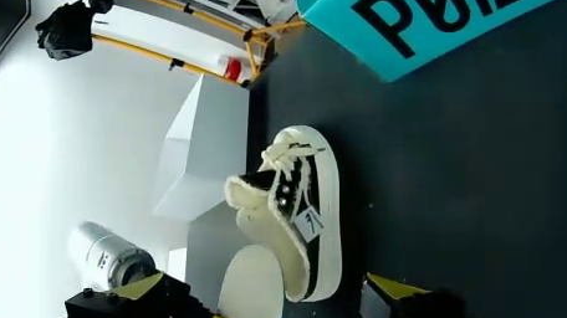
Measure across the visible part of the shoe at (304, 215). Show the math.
Actual size ≈ 19.0 cm
Opposite edges: (263, 154), (343, 274)
Size in pixels = √((343 - 263)² + (274 - 154)²) = 144 px
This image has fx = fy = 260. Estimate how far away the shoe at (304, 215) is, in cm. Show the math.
Depth = focal length × actual size / size in pixels = 260 × 19.0 / 144 = 34.3 cm
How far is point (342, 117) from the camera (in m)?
0.37
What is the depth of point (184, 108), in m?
0.75
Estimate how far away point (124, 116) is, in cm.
171.9
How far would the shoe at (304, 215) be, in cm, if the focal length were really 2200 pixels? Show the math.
Depth = focal length × actual size / size in pixels = 2200 × 19.0 / 144 = 290.3 cm
